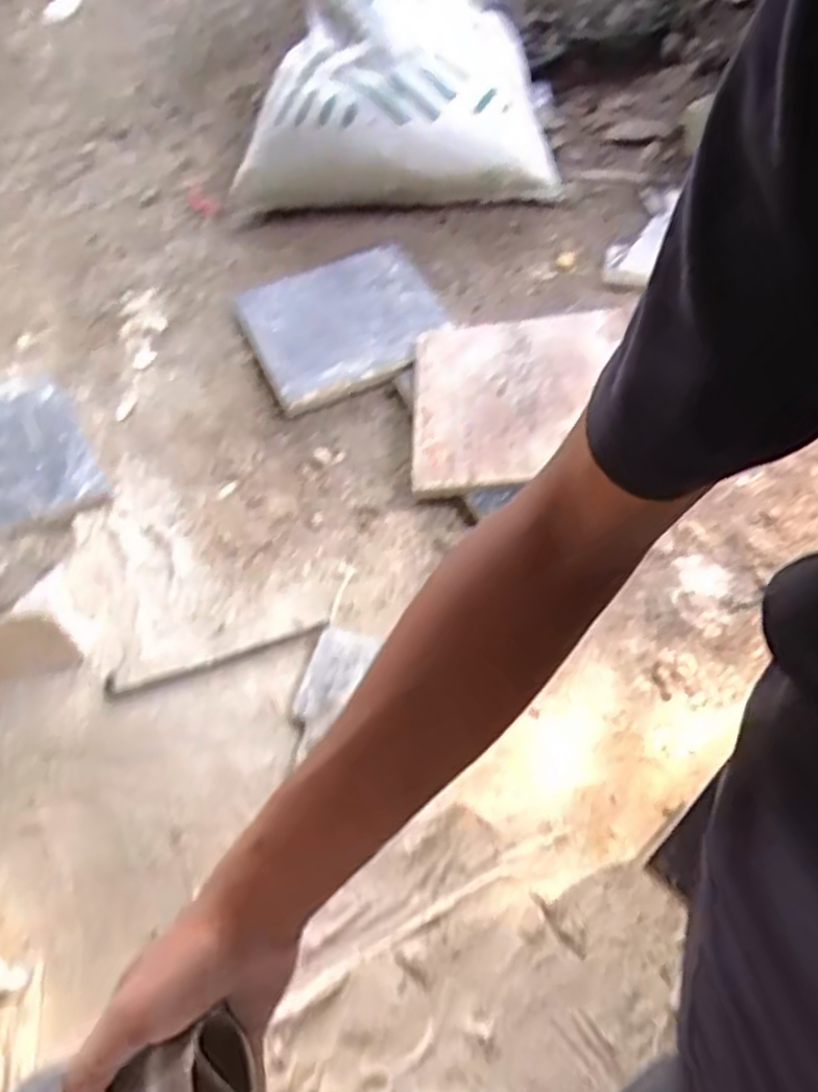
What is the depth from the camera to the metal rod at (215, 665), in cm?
79.7
